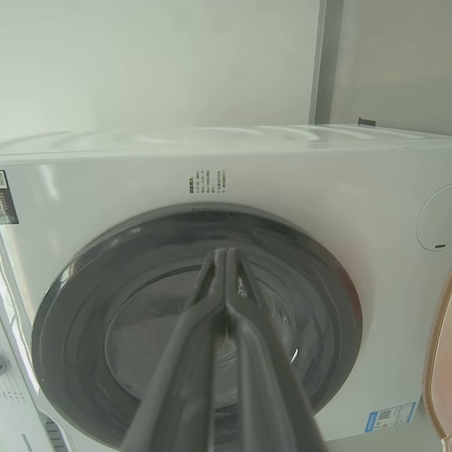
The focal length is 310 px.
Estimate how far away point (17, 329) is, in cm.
48.3
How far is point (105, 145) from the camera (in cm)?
43.9
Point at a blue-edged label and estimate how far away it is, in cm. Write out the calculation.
Location: (394, 416)
Edge pixels: (367, 422), (413, 411)
Size in pixels = sqrt((413 - 367)^2 + (422 - 411)^2) = 47 px
Physical size: about 10.0 cm
Distance from the camera = focal length * physical size / size in pixels = 310 * 10.0 / 47 = 66.0 cm
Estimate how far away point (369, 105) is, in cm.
79.2
